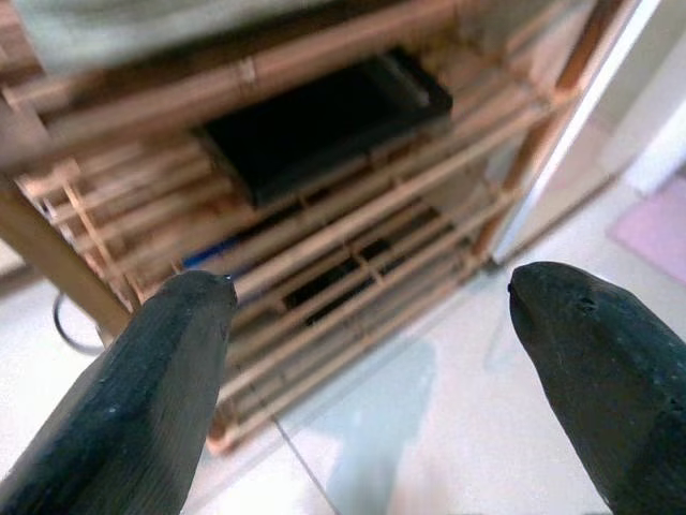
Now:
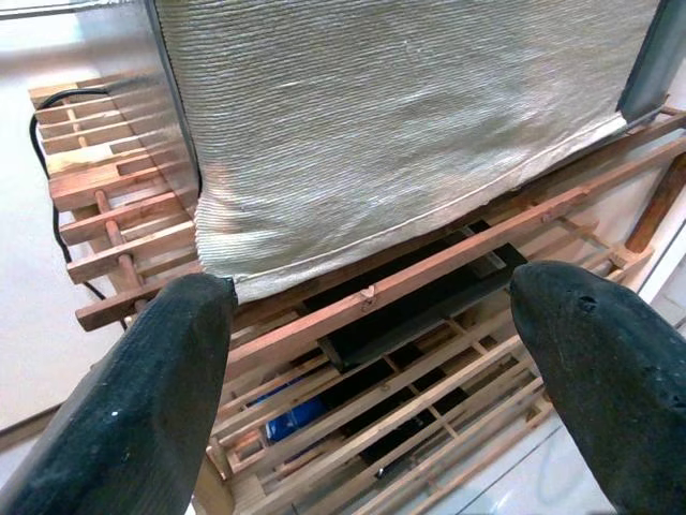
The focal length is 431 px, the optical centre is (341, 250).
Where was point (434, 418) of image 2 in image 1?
[359, 264]
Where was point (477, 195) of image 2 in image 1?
out of view
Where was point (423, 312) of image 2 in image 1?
[340, 145]
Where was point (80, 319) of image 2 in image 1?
out of view
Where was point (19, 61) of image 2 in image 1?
out of view
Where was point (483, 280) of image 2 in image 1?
[405, 115]
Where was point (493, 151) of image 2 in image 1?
out of view
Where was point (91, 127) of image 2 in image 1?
out of view
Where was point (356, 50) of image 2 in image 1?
out of view
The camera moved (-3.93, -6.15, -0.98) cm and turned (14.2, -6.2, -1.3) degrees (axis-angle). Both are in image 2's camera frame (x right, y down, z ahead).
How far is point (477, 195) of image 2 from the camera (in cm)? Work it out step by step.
In image 1: out of view, so can't triangulate
Depth by eye ≈ 27.8 cm
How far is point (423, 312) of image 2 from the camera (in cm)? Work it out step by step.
In image 1: (340, 145)
Lens distortion: small
Corrected for the turn = (340, 145) rotated by (-14.2, 6.2, 1.3) degrees = (388, 254)
Disparity in y = 254 − 312 = -58 px
Pixels from centre = 254 − 250 = 4 px
Depth = (focal length × move down − pixels from centre × move ahead) ÷ disparity = (431 × (-6.15) − 4 × (-0.98)) ÷ (-58) = (-2650.65 − (-3.92)) ÷ (-58) = -2646.73 ÷ (-58) = 45.6 cm
